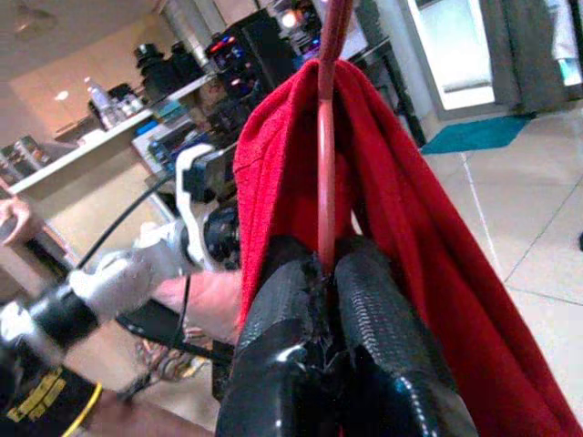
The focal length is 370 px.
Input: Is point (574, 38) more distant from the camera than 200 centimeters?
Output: no
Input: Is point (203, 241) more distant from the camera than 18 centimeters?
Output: yes
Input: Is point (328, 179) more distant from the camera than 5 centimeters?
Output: yes
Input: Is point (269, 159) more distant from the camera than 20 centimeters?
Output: no
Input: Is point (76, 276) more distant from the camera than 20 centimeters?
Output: yes
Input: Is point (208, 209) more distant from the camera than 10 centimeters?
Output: yes
